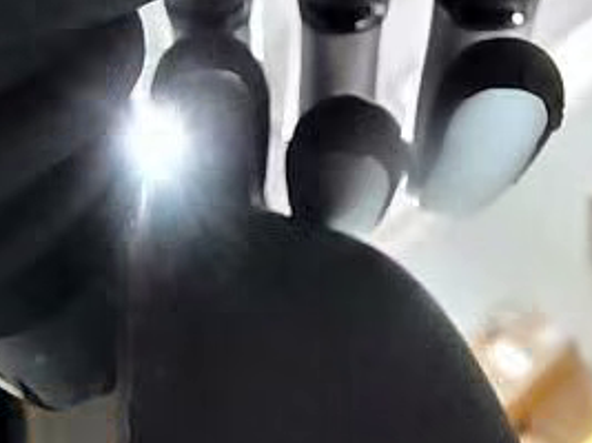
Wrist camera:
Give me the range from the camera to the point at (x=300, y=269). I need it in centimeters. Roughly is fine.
~7 cm
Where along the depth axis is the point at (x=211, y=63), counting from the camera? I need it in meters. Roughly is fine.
~0.12 m
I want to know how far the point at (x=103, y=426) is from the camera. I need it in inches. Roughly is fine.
~4 in
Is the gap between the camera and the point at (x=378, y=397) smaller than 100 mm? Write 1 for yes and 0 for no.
1
